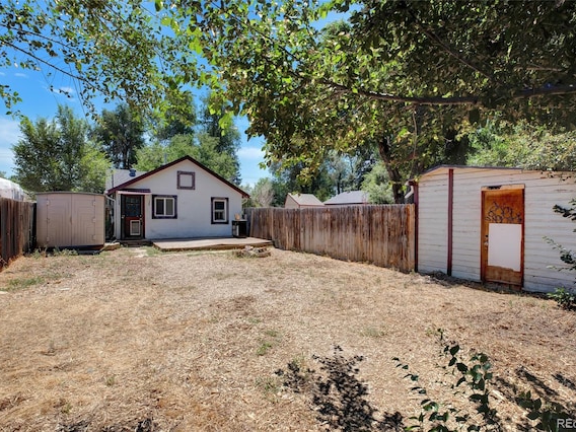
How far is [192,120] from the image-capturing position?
4505 millimetres

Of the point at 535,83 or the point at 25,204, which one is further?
the point at 25,204

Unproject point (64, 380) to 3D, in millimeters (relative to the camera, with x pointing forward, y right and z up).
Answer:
(2888, -2004, -1480)

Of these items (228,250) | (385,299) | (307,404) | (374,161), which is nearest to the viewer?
(307,404)

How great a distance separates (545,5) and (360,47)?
1.23 meters

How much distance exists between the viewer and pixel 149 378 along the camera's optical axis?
2.93m

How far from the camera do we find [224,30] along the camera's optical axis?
8.37 feet

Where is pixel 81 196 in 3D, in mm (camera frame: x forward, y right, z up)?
(11312, -7260, 701)

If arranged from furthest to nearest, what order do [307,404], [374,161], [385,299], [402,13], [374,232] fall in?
[374,161] > [374,232] > [385,299] > [307,404] > [402,13]

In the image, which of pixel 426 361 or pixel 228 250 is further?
pixel 228 250

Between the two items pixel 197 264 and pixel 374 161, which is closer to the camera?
pixel 197 264

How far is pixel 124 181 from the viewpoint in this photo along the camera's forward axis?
17.1 metres

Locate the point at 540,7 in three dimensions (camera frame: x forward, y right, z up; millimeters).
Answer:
(2057, 1699, 1405)

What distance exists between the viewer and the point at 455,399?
257 cm

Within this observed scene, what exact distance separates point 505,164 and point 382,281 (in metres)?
8.28

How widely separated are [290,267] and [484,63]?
23.1 feet

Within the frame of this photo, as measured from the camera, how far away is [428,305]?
5.19 m

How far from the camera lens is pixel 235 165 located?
36.7 m

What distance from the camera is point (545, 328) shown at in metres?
4.09

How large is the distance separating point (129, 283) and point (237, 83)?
5.73m

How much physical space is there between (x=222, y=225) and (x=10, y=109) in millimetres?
13636

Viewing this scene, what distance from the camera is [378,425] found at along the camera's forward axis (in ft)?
7.47

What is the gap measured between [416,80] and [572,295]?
4.88m
